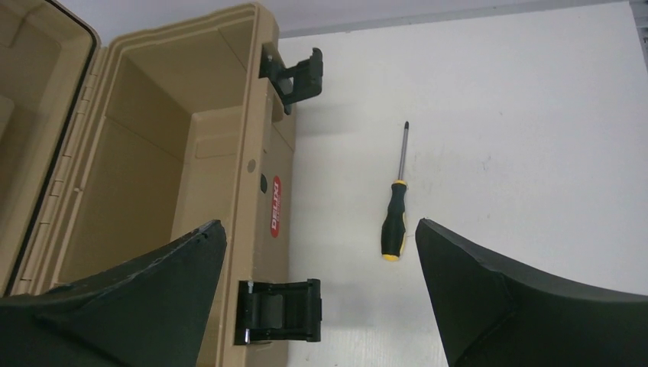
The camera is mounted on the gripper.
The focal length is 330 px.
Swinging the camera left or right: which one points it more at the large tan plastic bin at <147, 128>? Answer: left
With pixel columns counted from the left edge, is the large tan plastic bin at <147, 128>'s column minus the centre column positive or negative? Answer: negative
